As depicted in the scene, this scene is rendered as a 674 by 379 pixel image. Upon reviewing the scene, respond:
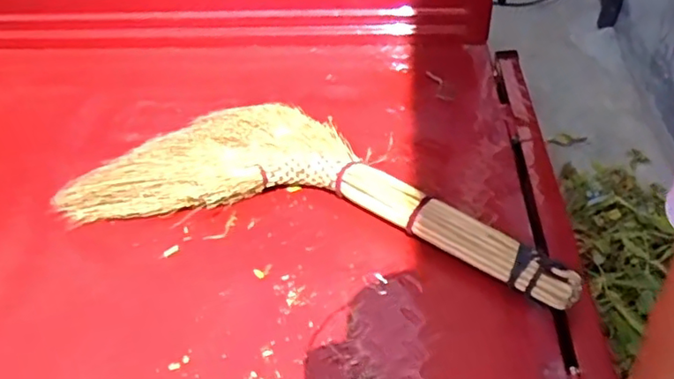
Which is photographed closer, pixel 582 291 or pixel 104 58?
pixel 582 291

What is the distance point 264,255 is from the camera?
76.8 cm

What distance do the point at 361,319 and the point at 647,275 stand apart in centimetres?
92.8

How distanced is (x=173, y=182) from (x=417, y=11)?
56.4cm

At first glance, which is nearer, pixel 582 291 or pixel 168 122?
pixel 582 291

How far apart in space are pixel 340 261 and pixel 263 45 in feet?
1.820

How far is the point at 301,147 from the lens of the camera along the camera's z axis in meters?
0.866

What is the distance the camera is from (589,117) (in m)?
1.852

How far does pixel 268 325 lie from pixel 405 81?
2.107 ft

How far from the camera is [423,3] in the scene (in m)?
1.106

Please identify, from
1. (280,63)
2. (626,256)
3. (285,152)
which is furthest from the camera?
(626,256)

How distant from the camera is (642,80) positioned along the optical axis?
1.942 meters

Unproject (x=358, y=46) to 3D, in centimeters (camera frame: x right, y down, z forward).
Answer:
(4.0, -26.6, 113.4)

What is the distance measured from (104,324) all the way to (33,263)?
0.522ft

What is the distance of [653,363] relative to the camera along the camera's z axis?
39.4cm

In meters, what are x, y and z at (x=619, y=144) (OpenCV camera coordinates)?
(0.821, -0.132, 1.776)

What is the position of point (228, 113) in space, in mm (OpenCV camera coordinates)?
(-165, -115, 924)

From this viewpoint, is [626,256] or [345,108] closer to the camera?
[345,108]

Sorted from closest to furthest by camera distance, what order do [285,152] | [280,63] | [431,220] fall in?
1. [431,220]
2. [285,152]
3. [280,63]

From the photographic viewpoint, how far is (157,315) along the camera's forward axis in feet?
2.330

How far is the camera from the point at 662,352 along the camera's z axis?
1.266ft

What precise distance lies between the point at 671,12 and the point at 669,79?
20.2 centimetres

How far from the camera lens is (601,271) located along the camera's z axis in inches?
54.65
